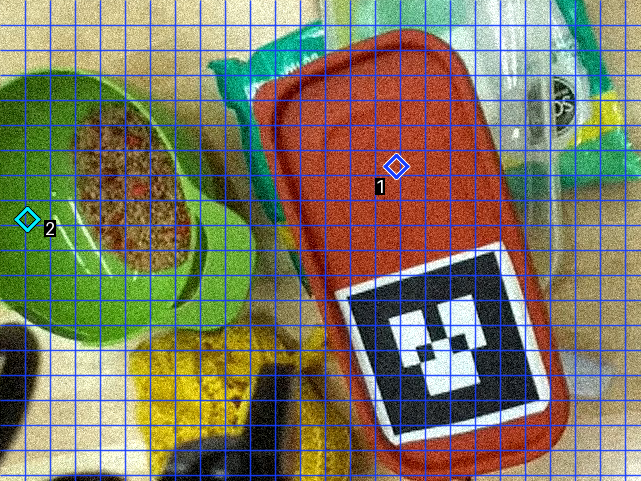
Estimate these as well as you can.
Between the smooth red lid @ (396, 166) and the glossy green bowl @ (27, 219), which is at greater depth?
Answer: The glossy green bowl
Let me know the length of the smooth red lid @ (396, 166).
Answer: 9.2 inches
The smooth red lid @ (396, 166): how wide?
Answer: 4.5 inches
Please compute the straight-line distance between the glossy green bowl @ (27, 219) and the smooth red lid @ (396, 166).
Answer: 12.9 inches
